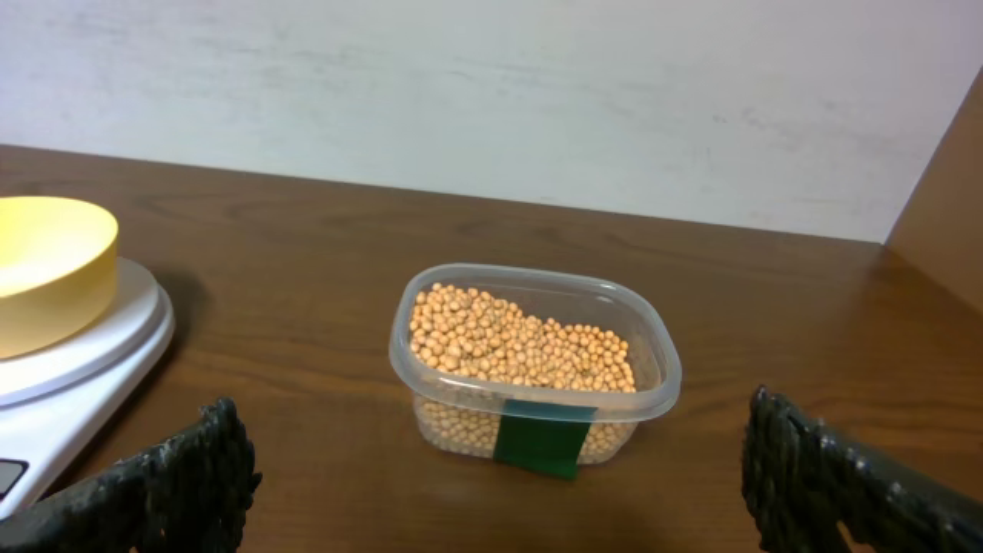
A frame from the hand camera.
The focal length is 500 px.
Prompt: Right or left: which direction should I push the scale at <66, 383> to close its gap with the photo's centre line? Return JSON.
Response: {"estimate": "right"}

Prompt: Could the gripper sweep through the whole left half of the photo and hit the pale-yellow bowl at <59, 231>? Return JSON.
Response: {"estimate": "yes"}

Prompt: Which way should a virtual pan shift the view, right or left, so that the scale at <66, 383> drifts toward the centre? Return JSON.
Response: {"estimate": "left"}

